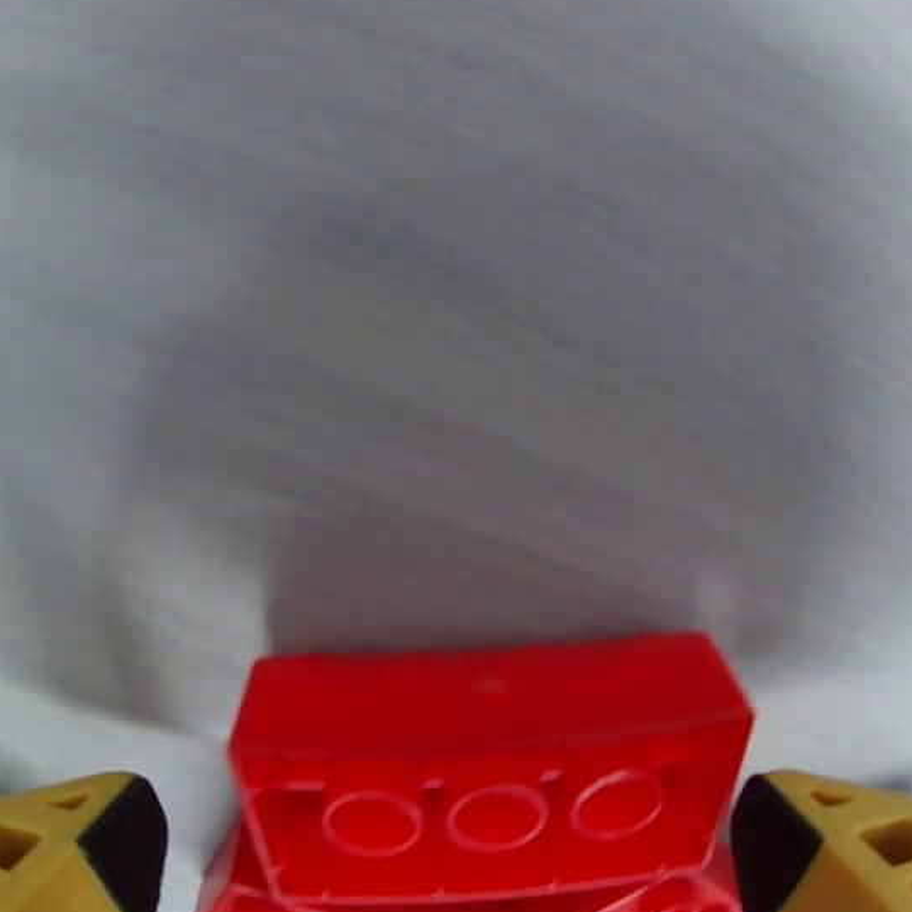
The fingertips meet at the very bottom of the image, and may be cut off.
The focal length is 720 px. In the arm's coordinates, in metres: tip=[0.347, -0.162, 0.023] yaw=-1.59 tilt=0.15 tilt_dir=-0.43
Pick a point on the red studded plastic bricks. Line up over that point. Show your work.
Red studded plastic bricks: pixel (490, 751)
Going straight down, the gripper lands at: (445, 836)
Offset right in the picture ≈ 0.005 m
Offset up in the picture ≈ 0.022 m
Picture right, in the arm's axes = (cos(yaw), sin(yaw)) = (cos(-1.59), sin(-1.59)) = (-0.019, -1.000)
Picture up, in the arm's axes = (-sin(yaw), cos(yaw)) = (1.000, -0.019)
Move = offset right * picture right + offset up * picture up = 0.005 * (-0.019, -1.000) + 0.022 * (1.000, -0.019) = (0.022, -0.005) m
Target = tip + move = (0.347, -0.162) + (0.022, -0.005) = (0.369, -0.167) m
Length of the move = sqrt(0.022^2 + (-0.005)^2) = 0.023 m
Lined up before moving (within 0.02 m)? 0.023 >= 0.02, so no
